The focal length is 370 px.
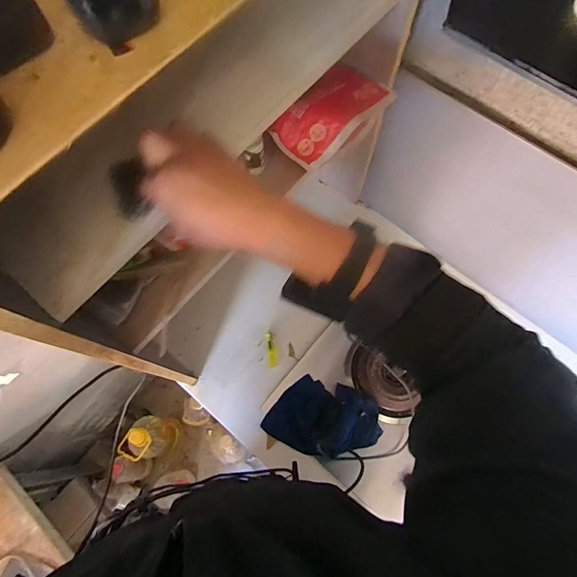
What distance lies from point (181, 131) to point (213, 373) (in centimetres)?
59.4

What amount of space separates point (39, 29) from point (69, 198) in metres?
0.192

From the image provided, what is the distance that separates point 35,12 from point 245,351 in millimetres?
707

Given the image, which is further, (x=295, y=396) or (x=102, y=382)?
(x=102, y=382)

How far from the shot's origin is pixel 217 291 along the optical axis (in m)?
0.904

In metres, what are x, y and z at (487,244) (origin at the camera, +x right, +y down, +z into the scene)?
(0.527, -0.117, 0.986)

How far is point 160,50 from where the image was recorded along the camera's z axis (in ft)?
0.763

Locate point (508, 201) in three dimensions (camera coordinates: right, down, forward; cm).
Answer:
(53.9, -21.2, 91.4)

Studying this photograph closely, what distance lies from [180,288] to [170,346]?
35.2cm

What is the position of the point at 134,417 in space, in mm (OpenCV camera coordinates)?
(-628, 523, 1519)

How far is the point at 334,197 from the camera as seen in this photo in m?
0.978

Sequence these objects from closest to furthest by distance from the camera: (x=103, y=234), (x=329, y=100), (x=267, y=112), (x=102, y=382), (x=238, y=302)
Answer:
(x=103, y=234), (x=267, y=112), (x=329, y=100), (x=238, y=302), (x=102, y=382)

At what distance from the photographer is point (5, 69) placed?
0.225 m

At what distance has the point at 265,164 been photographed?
23.78 inches

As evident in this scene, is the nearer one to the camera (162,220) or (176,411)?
(162,220)

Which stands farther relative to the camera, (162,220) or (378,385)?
(378,385)

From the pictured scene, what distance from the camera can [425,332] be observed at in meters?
0.323

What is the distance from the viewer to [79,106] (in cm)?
22.1

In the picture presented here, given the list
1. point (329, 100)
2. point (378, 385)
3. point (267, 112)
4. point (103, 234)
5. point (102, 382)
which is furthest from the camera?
point (102, 382)

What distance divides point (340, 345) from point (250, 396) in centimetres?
38.9

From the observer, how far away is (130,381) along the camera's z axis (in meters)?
1.445

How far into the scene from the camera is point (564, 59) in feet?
2.554

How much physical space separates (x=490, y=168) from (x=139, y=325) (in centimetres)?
86.6
